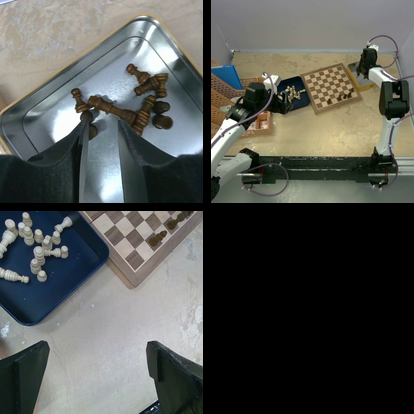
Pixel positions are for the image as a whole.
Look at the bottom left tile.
my fingertips and the blue tray at column 33, row 299: how far apart? Spell it out.
Answer: twenty-one centimetres
